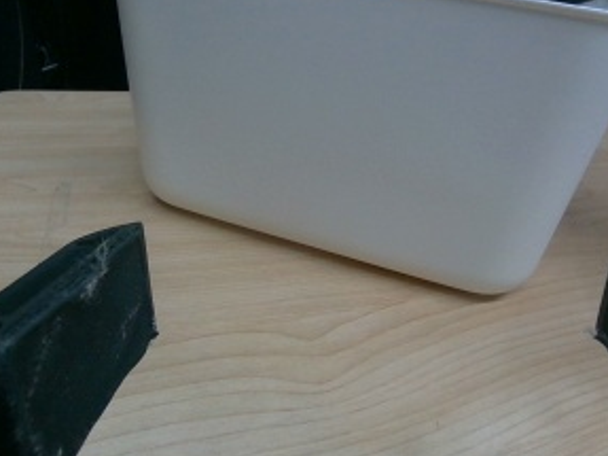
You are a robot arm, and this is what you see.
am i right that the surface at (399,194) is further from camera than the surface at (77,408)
Yes
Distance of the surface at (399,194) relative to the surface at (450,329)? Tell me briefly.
Roughly 7.3 centimetres.
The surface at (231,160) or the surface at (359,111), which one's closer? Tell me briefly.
The surface at (359,111), by the look of it.
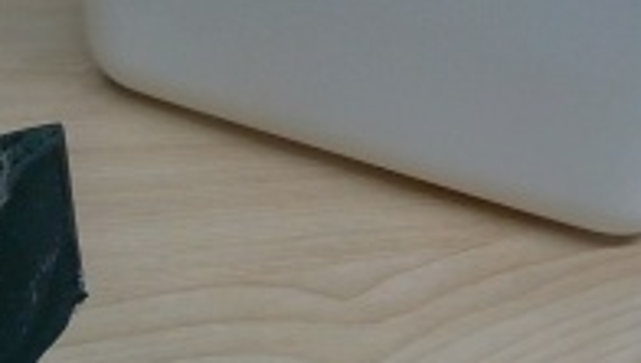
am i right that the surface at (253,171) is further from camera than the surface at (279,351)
Yes
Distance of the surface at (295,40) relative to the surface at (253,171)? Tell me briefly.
Roughly 5.2 centimetres.
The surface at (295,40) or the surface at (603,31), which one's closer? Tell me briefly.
The surface at (603,31), by the look of it.
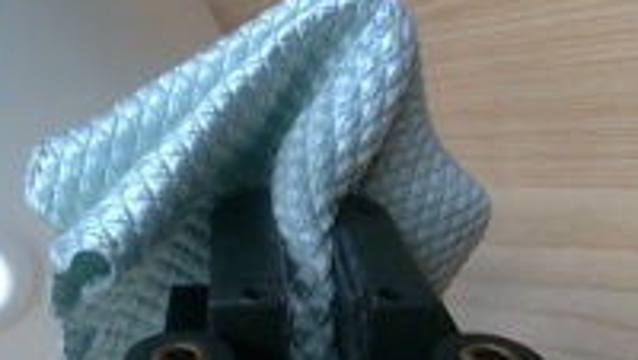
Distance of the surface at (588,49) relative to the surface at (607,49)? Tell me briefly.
Roughly 0.5 centimetres.
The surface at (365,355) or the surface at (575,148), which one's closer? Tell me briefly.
The surface at (365,355), by the look of it.
